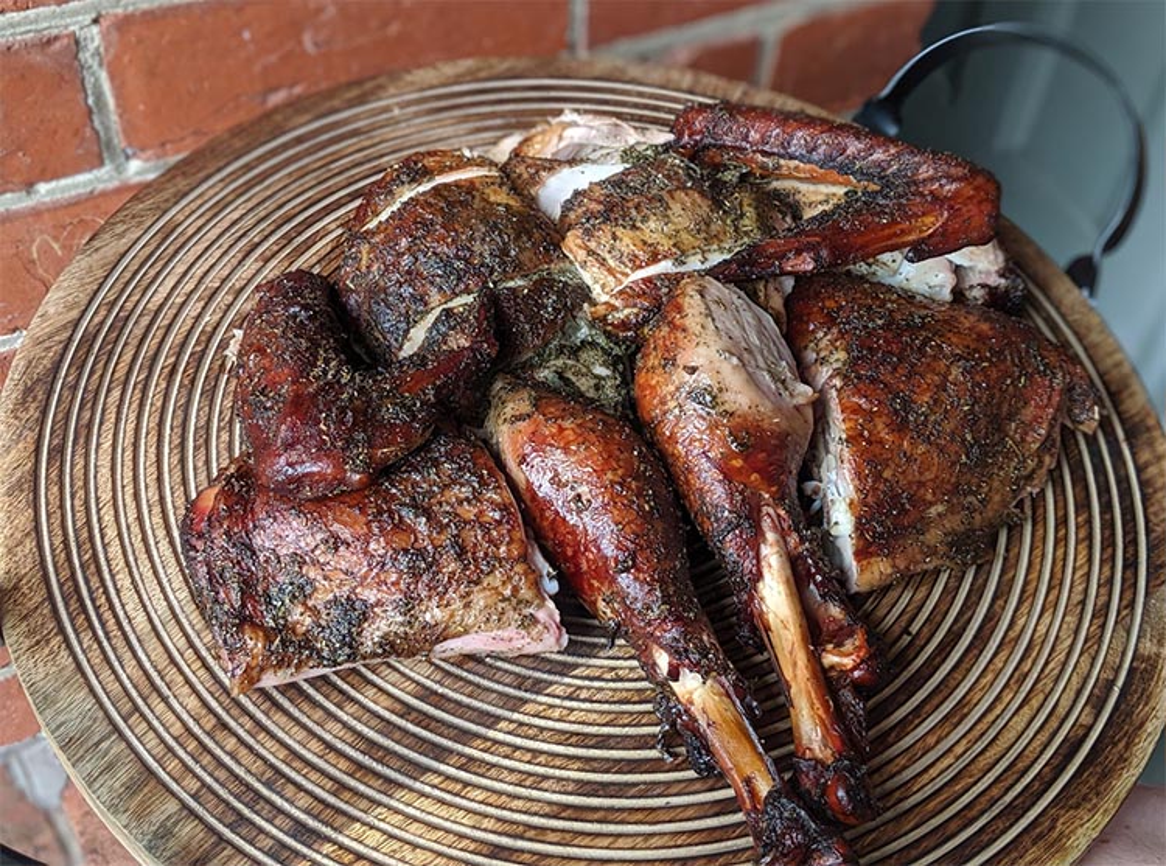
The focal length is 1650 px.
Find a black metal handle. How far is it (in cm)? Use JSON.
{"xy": [1029, 34], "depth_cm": 56.9}
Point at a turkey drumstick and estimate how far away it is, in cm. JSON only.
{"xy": [756, 506], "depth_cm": 48.5}
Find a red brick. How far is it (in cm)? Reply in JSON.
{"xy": [719, 58], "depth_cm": 79.8}
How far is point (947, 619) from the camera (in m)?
0.507
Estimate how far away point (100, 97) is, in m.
0.637
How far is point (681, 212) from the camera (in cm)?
52.1
